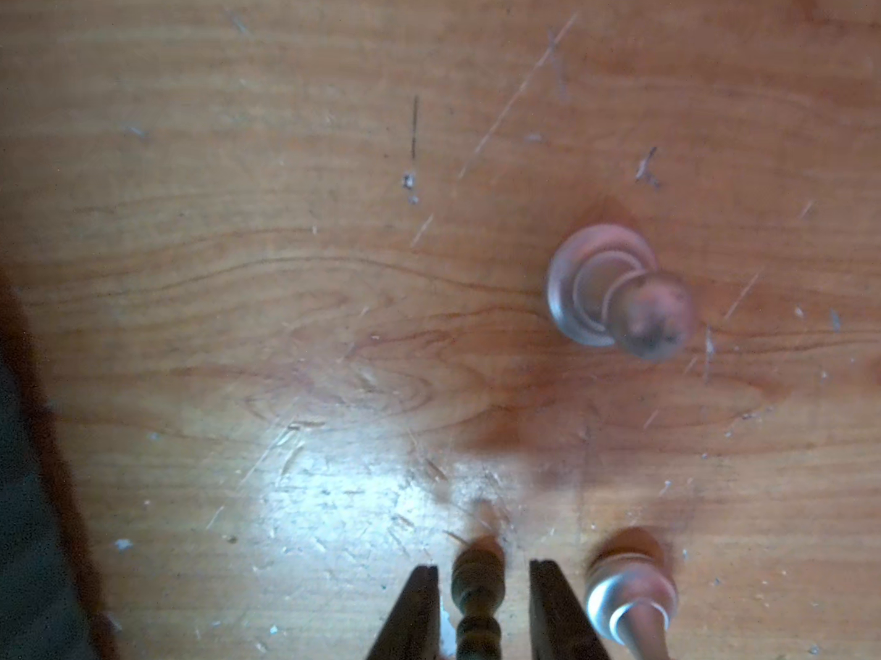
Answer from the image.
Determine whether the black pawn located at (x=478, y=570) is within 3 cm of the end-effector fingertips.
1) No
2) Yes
2
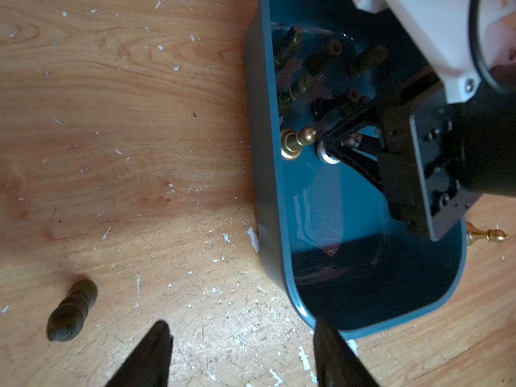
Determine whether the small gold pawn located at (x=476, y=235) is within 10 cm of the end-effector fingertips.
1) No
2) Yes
1
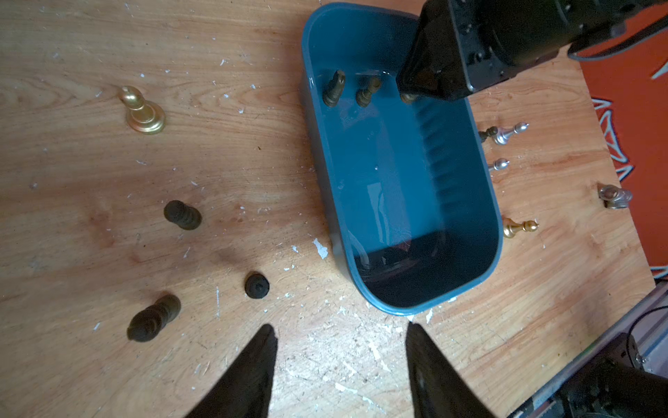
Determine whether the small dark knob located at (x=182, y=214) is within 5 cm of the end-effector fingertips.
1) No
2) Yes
1
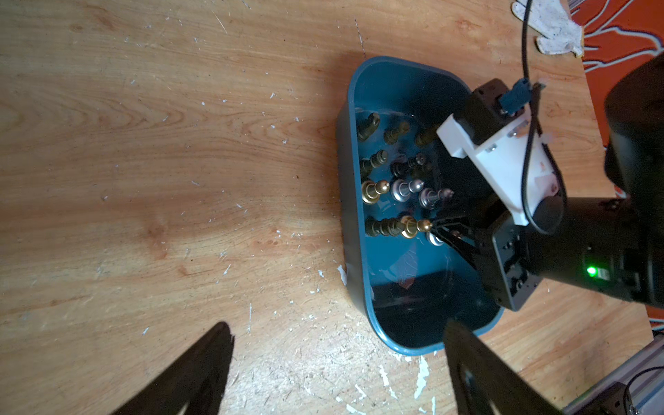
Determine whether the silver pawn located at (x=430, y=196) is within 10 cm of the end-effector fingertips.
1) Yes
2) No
2
